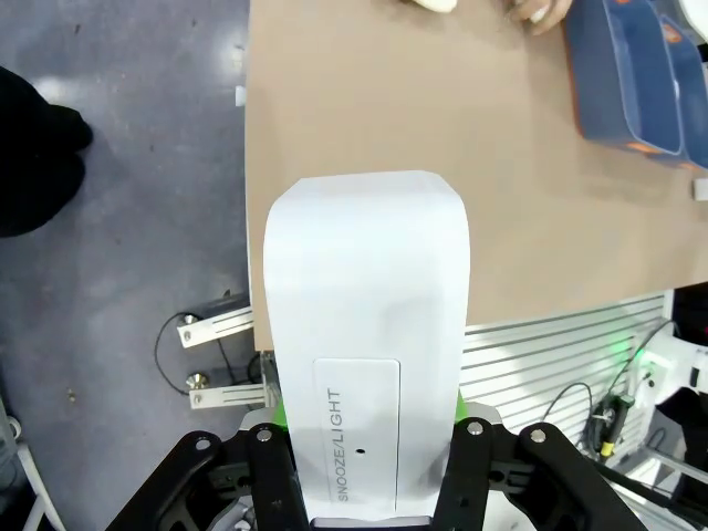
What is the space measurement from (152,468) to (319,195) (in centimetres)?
151.0

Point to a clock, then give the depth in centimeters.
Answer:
[364, 289], 8.3 centimeters

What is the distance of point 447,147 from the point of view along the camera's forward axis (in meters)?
0.419

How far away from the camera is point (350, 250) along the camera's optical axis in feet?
0.267

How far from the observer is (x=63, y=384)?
106.4 cm

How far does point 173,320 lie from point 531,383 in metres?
1.033

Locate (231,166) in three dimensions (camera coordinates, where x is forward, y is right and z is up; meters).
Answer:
(1.182, -0.379, 0.327)

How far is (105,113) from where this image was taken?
3.331ft

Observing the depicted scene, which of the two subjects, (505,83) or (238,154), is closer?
(505,83)

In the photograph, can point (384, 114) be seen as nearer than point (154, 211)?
Yes

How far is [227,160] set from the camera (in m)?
1.175

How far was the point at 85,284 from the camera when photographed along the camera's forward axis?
1.066 m

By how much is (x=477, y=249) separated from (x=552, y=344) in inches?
15.68

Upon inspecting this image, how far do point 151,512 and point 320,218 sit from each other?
77mm

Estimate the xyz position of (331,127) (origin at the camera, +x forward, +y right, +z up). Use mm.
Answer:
(374, -22, 140)

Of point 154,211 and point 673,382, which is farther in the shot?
point 154,211

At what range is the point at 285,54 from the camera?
35.0cm

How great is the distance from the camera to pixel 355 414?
0.096 m
